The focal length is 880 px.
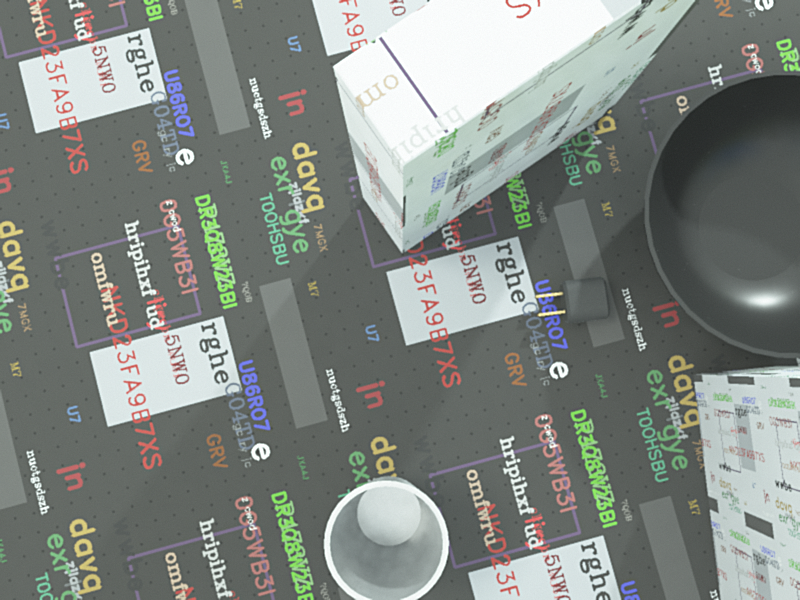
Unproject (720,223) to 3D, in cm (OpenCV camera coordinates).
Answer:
(22.5, -5.4, 62.2)

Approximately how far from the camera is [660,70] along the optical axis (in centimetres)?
63.4

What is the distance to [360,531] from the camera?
0.60 m

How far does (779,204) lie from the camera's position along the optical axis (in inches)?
24.51

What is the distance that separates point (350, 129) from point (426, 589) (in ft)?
0.85

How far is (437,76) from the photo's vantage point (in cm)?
35.2

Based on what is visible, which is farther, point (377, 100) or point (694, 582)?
point (694, 582)

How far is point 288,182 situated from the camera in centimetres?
62.8

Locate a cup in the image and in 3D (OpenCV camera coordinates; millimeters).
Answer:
[386, 541], at (-9, 166, 606)

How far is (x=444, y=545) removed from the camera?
0.50m

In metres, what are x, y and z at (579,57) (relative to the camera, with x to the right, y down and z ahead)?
(0.076, -0.103, 0.376)

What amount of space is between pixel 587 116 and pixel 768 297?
18.2 cm

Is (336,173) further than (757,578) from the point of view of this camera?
Yes

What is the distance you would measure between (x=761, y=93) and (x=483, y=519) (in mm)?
342

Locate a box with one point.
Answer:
(485, 95)

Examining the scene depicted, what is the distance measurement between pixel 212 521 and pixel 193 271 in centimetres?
17.5

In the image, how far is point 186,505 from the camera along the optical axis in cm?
61.2

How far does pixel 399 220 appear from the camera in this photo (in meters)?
0.50

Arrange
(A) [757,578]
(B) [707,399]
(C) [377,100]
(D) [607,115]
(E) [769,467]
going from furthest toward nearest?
(D) [607,115] → (B) [707,399] → (A) [757,578] → (E) [769,467] → (C) [377,100]
